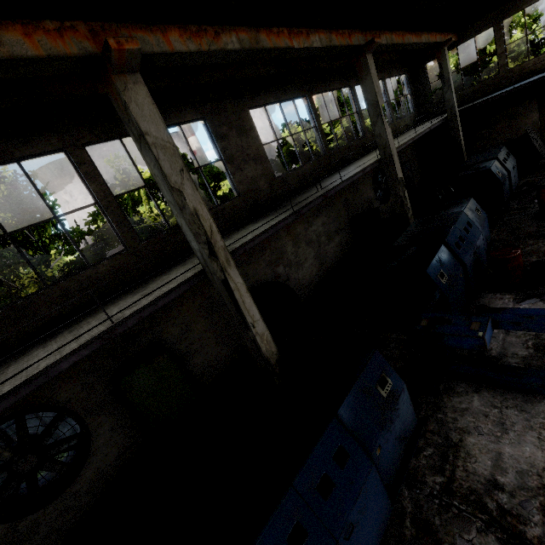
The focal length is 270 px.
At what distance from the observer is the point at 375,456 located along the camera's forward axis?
4109 mm

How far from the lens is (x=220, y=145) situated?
29.5ft

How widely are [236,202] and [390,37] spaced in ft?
30.2

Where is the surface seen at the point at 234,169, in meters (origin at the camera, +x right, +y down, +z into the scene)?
(-1.30, -3.54, 9.33)

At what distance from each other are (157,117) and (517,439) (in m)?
7.95

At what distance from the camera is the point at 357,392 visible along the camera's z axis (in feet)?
14.2

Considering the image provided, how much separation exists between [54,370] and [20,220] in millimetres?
11358

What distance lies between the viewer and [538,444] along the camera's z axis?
13.7ft

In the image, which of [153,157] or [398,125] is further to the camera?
[398,125]

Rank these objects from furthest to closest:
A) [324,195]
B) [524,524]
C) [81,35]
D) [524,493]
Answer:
[324,195] → [81,35] → [524,493] → [524,524]

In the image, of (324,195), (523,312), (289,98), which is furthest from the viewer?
(289,98)

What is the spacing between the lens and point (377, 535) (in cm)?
388

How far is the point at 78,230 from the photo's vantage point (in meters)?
13.6

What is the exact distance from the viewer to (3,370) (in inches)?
193

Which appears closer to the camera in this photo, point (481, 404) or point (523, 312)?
point (523, 312)

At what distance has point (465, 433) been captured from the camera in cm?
470

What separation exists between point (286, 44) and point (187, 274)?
6274 millimetres

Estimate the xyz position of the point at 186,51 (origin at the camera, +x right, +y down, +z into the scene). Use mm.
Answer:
(-1601, -4134, 5098)

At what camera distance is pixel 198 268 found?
19.3 ft

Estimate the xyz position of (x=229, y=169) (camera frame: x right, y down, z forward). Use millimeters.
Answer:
(-1450, -3488, 9188)

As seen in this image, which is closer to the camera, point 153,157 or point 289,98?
point 153,157

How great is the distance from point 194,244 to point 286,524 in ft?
14.6

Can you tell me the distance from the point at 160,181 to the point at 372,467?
5719 mm
